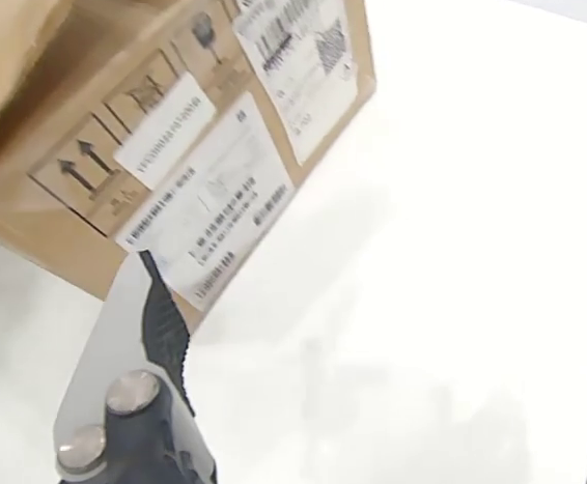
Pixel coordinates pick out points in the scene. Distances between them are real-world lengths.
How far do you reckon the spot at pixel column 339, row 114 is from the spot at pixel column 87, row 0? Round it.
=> About 7 inches, straight-line.
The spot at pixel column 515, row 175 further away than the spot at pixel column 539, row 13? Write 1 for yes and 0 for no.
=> 0
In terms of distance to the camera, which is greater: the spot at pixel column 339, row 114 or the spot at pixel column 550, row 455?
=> I'd go with the spot at pixel column 339, row 114.
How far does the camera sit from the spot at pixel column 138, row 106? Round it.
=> The depth is 9 inches.
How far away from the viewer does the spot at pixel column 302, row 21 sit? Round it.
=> Roughly 11 inches.
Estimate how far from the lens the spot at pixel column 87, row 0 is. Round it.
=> That's 9 inches.
